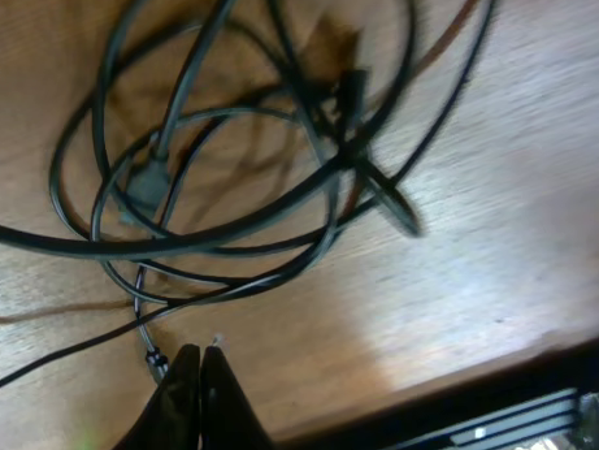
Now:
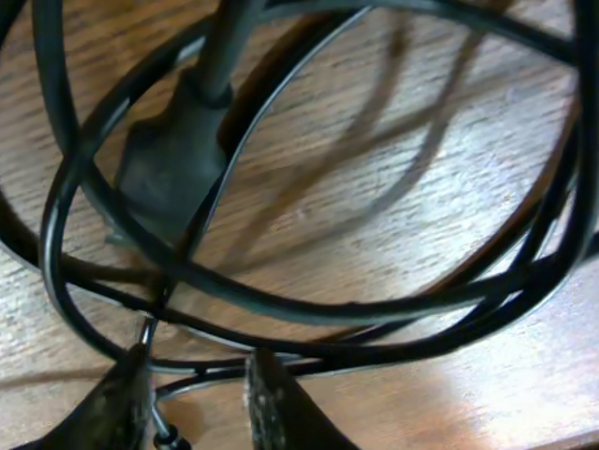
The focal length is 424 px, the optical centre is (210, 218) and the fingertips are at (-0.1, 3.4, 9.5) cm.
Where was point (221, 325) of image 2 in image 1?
[183, 270]
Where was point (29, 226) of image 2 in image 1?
[80, 215]
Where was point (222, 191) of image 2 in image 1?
[178, 195]
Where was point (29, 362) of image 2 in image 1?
[72, 297]
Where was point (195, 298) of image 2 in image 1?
[168, 254]
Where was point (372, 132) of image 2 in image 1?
[252, 166]
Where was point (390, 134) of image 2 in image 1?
[263, 167]
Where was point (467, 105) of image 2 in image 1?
[298, 153]
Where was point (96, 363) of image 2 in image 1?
[112, 299]
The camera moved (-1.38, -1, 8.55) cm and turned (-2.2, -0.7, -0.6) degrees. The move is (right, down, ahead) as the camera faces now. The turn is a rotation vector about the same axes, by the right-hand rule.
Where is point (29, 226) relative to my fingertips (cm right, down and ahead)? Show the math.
Same point in image 1: (80, 215)
Lens distortion: small
With the camera's turn undone = (80, 215) rotated by (2.2, 0.7, 0.6) degrees = (86, 197)
Disparity in x = 86 - 29 = 57 px
Pixels from centre = 86 - 210 = -124 px
Depth = (focal length × move right - pixels from centre × move ahead) / disparity = (424 × (-1.38) - (-124) × 8.55) / 57 = (-585.12 - (-1060.2)) / 57 = 475.08 / 57 = 8.3 cm
Right of the camera = (x - centre x) × depth / focal length = (29 - 210) × 8.3 / 424 = -3.5 cm
Down from the camera = (y - centre y) × depth / focal length = (226 - 218) × 8.3 / 424 = 0.2 cm
From the fingertips = (right, down, depth) - fingertips = (-3.5, 0.2, 8.3) - (-0.1, 3.4, 9.5) = (-3.4, -3.2, -1.2) cm
If I closed now, would that point be between the fingertips? no
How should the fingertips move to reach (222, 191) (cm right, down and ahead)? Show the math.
Same point in image 1: (178, 195)
Lens distortion: small
With the camera's turn undone = (178, 195) rotated by (2.2, 0.7, 0.6) degrees = (183, 178)
Disparity in x = 183 - 222 = -39 px
Pixels from centre = 183 - 210 = -27 px
Depth = (focal length × move right - pixels from centre × move ahead) / disparity = (424 × (-1.38) - (-27) × 8.55) / (-39) = (-585.12 - (-230.85)) / (-39) = -354.27 / (-39) = 9.1 cm
Right of the camera = (x - centre x) × depth / focal length = (222 - 210) × 9.1 / 424 = 0.3 cm
Down from the camera = (y - centre y) × depth / focal length = (191 - 218) × 9.1 / 424 = -0.6 cm
From the fingertips = (right, down, depth) - fingertips = (0.3, -0.6, 9.1) - (-0.1, 3.4, 9.5) = (0.4, -4.0, -0.4) cm
If I closed now, would that point be between the fingertips? no
